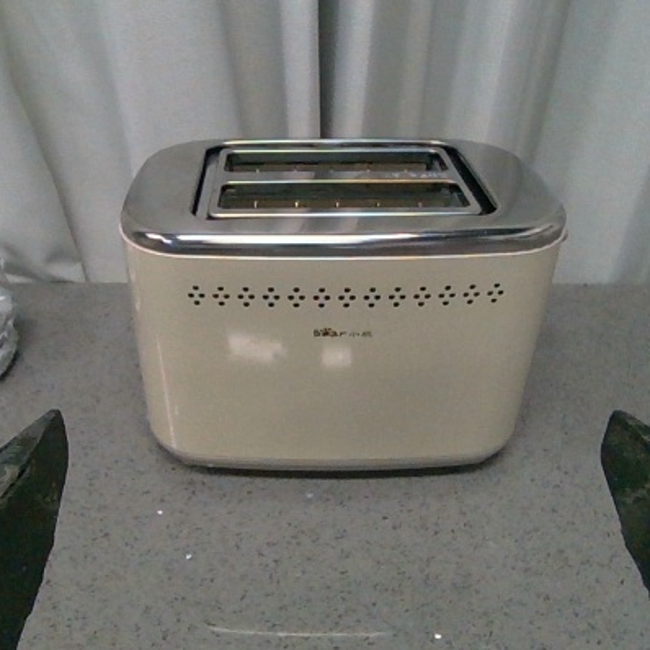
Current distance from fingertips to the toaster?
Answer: 24.4 cm
